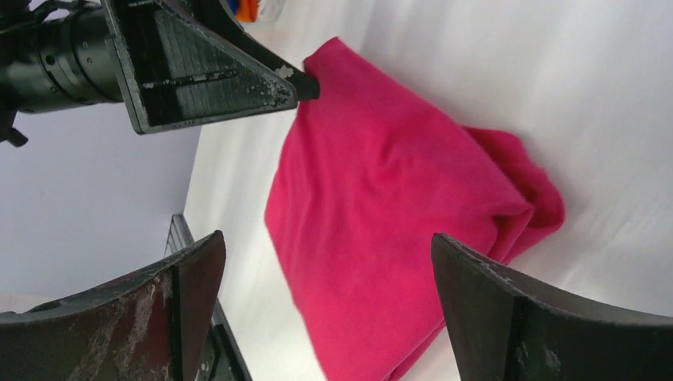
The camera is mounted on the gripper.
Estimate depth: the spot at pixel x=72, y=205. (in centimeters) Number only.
68.2
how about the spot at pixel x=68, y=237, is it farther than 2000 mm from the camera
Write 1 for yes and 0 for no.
0
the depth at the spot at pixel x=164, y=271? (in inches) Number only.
3.8
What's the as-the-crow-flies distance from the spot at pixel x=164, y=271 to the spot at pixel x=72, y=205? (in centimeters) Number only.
75.9
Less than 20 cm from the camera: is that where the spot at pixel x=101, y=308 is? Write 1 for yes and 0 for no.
1
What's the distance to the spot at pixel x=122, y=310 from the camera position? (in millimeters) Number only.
75
